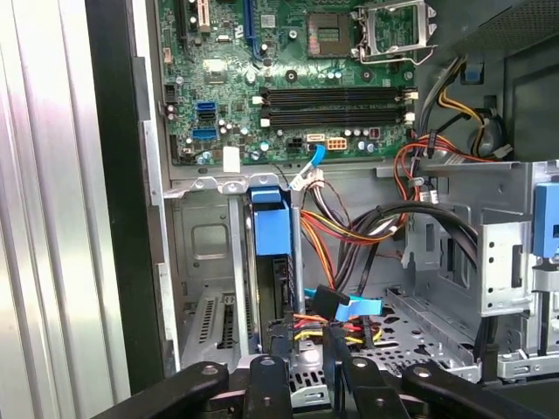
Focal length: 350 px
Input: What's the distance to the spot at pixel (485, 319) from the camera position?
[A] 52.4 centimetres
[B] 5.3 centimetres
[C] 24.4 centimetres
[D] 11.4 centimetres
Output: C
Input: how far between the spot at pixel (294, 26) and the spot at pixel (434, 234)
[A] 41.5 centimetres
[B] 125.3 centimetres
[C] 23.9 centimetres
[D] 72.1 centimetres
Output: C
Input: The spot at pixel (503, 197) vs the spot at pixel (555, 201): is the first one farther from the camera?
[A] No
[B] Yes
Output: B
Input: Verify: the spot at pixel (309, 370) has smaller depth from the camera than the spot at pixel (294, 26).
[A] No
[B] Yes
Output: B
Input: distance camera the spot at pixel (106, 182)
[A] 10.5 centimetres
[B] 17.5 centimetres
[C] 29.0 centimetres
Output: B
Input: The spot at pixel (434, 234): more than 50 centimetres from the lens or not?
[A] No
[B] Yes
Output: A
